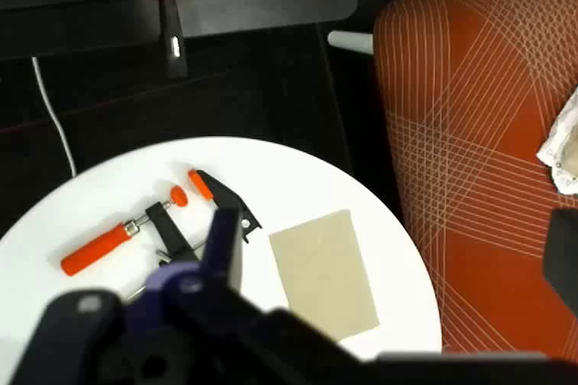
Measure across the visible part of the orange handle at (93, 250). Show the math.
Actual span: about 7.8 cm
Endpoints: (63, 270), (125, 230)
Apparent span = sqrt((125 - 63)^2 + (270 - 230)^2) = 74 px
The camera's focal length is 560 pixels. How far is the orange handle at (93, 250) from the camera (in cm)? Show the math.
Distance from the camera = focal length * actual span / apparent span = 560 * 7.8 / 74 = 59.0 cm
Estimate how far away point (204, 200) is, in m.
0.65
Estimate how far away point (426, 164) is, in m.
1.04
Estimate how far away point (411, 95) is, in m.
1.03
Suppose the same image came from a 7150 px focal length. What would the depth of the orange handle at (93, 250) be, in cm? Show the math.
Distance from the camera = focal length * actual span / apparent span = 7150 * 7.8 / 74 = 753.6 cm
